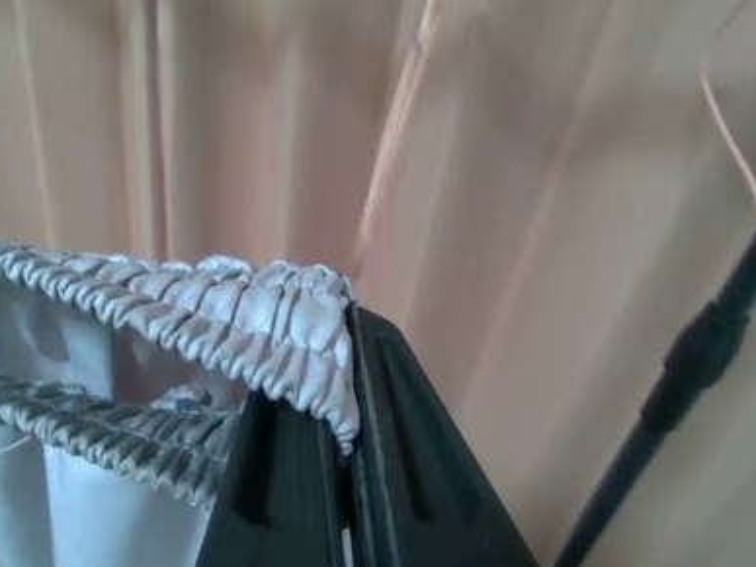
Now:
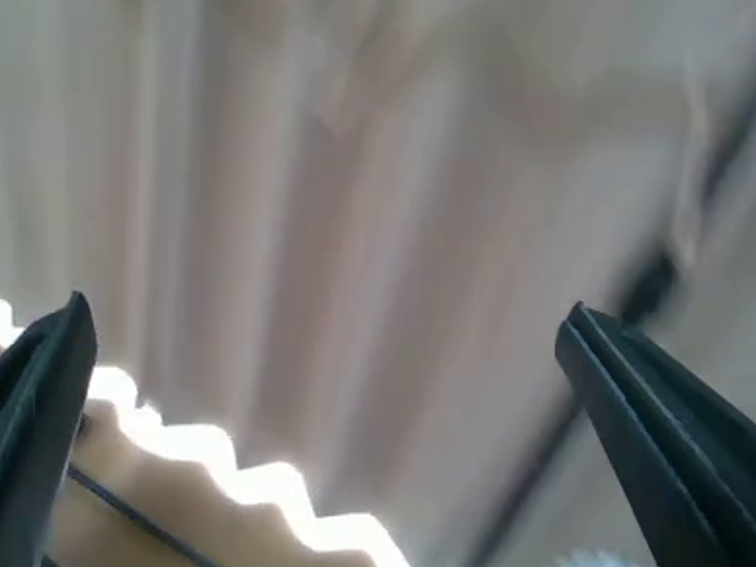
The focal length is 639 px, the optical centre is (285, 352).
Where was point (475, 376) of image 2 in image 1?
[496, 397]
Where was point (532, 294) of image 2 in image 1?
[548, 314]
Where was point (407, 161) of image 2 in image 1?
[406, 194]
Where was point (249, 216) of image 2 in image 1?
[247, 259]
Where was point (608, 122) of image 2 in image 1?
[613, 140]
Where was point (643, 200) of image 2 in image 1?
[657, 215]
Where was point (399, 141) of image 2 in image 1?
[396, 175]
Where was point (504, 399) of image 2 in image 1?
[529, 418]
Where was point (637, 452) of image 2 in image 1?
on the gripper
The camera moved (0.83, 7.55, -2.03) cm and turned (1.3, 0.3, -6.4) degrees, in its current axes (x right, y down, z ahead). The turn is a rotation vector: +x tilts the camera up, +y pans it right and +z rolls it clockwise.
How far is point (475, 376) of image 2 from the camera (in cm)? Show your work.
Match in image 1: (496, 397)
Lens distortion: small
Corrected for the turn = (496, 397) rotated by (-1.3, -0.3, 6.4) degrees = (486, 435)
Disparity in y = 435 - 376 = 59 px
Pixels from centre = 435 - 352 = 83 px
Depth = (focal length · move down - pixels from centre · move ahead) / disparity = (639 · 7.55 - 83 · (-2.03)) / 59 = (4824.45 - (-168.49)) / 59 = 4992.94 / 59 = 84.6 cm
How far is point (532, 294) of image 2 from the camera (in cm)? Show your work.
Match in image 1: (548, 314)
Lens distortion: small
Corrected for the turn = (548, 314) rotated by (-1.3, -0.3, 6.4) degrees = (546, 358)
Disparity in y = 358 - 294 = 64 px
Pixels from centre = 358 - 352 = 6 px
Depth = (focal length · move down - pixels from centre · move ahead) / disparity = (639 · 7.55 - 6 · (-2.03)) / 64 = (4824.45 - (-12.18)) / 64 = 4836.63 / 64 = 75.6 cm
